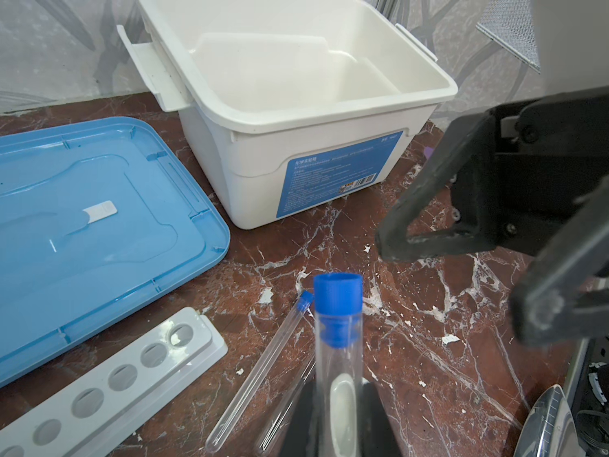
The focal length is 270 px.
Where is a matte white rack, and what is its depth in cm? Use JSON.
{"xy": [42, 452], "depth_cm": 17.1}
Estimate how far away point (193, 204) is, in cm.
34.0
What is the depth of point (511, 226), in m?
0.143
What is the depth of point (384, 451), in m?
0.065
